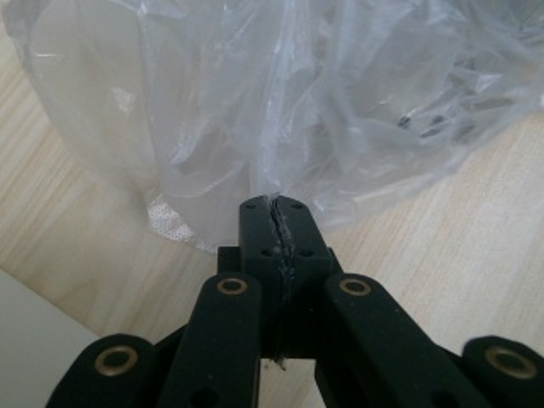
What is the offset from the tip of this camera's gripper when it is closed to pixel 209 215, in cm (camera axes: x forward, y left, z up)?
(1.6, 2.1, 0.4)

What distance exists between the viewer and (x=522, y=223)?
0.452ft

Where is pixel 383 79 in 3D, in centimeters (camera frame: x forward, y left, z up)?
(14.1, -4.1, 4.6)

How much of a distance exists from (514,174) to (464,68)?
4.2cm

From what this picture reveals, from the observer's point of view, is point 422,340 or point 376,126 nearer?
point 422,340

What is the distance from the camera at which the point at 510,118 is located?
14.5 centimetres

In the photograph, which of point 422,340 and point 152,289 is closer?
point 422,340

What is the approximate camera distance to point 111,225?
0.140 m

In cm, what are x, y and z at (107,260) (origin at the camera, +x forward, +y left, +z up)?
(13.7, 6.3, -2.2)

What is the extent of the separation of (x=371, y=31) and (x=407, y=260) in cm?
8.8

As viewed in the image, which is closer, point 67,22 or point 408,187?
point 408,187

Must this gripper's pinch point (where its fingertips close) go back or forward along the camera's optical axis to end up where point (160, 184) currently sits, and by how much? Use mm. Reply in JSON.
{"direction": "forward", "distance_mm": 20}

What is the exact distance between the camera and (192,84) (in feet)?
0.481

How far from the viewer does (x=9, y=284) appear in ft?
0.434

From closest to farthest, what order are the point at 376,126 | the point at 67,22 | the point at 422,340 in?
the point at 422,340 → the point at 376,126 → the point at 67,22

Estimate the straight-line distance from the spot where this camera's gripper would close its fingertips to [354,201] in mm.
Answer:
32

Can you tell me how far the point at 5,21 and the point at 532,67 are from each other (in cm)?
21.4

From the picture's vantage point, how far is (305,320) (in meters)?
0.081

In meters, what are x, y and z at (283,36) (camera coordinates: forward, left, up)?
(0.145, -0.004, 0.066)

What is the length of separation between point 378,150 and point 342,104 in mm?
22

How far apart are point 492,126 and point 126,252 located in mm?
145

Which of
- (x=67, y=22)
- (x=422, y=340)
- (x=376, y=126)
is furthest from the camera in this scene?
(x=67, y=22)

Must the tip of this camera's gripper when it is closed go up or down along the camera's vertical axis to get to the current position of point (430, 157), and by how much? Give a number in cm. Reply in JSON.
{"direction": "up", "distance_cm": 2.3}

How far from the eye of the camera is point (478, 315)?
13.2 cm

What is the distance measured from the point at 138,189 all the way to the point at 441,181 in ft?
0.374

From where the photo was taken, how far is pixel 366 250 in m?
0.136

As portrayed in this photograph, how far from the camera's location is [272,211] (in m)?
0.108
